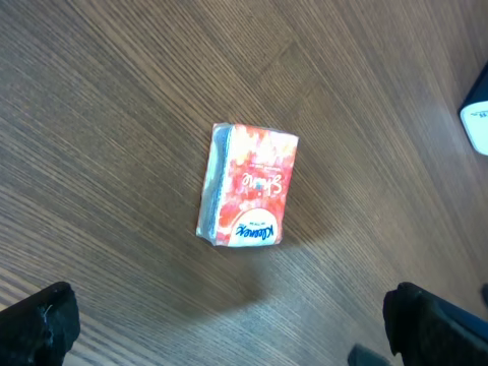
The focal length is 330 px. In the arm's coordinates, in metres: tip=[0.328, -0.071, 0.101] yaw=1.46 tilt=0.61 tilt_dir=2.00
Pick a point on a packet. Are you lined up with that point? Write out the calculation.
Packet: at (252, 151)
Spot straight below the gripper: (133, 212)
Gap right in the image ≈ 0.065 m
Gap up in the image ≈ 0.036 m
Image right, in the arm's axes = (cos(yaw), sin(yaw)) = (cos(1.46), sin(1.46)) = (0.111, 0.994)
Image up, in the arm's axes = (-sin(yaw), cos(yaw)) = (-0.994, 0.111)
Move = gap right × image right + gap up × image up = 0.065 × (0.111, 0.994) + 0.036 × (-0.994, 0.111) = (-0.029, 0.069) m
New position = tip + move = (0.328, -0.071) + (-0.029, 0.069) = (0.299, -0.002) m
Distance to move = √((-0.029)² + 0.069²) = 0.075 m
Lined up (within 0.02 m)? 0.075 ≥ 0.02, so no
